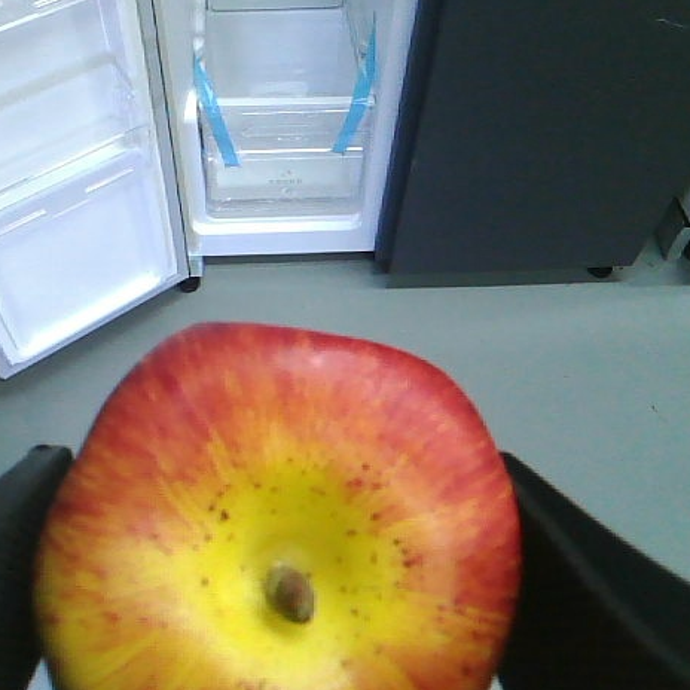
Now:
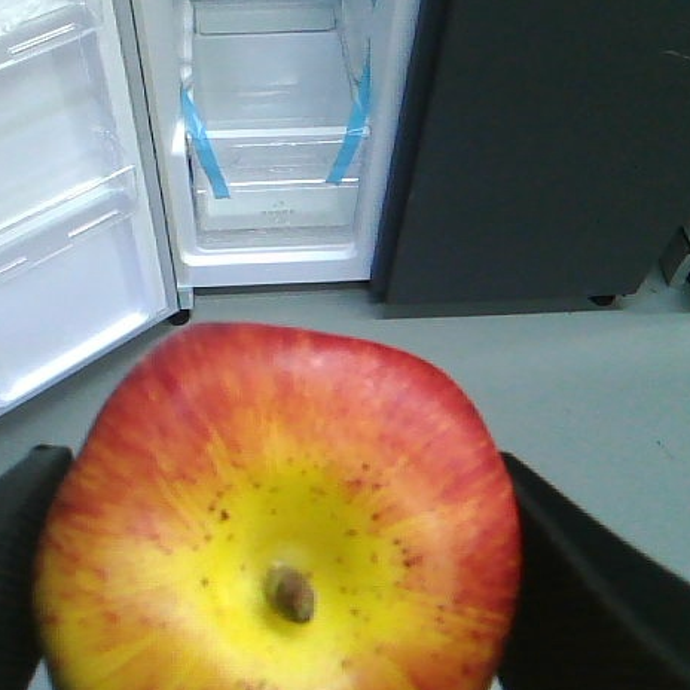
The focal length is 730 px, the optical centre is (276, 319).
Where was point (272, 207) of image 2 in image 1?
[280, 177]
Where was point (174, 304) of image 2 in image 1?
[185, 270]
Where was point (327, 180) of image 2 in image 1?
[333, 149]
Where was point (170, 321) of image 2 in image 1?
[180, 288]
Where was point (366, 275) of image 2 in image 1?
[370, 246]
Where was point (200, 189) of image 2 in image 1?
[210, 157]
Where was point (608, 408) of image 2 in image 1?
[604, 374]
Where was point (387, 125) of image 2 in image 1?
[390, 97]
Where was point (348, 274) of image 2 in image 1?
[353, 244]
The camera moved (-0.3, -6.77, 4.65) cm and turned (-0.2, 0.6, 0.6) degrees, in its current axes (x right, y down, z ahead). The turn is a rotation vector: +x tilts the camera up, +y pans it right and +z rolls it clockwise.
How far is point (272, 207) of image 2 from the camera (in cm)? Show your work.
Match in image 1: (280, 177)
Lens distortion: small
With the camera's turn undone = (280, 177) rotated by (0.2, -0.6, -0.6) degrees = (271, 174)
Shift in y = 174 - 207 = -33 px
Pixels from centre = 174 - 319 = -145 px
Depth = (focal length * move down - pixels from centre * move ahead) / shift = (730 * (-6.77) - (-145) * 4.65) / (-33) = (-4942.1 - (-674.25)) / (-33) = -4267.85 / (-33) = 129.3 cm
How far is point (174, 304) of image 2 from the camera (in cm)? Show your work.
Match in image 1: (185, 270)
Lens distortion: small
With the camera's turn undone = (185, 270) rotated by (0.2, -0.6, -0.6) degrees = (177, 268)
Shift in y = 268 - 304 = -36 px
Pixels from centre = 268 - 319 = -51 px
Depth = (focal length * move down - pixels from centre * move ahead) / shift = (730 * (-6.77) - (-51) * 4.65) / (-36) = (-4942.1 - (-237.15)) / (-36) = -4704.95 / (-36) = 130.7 cm
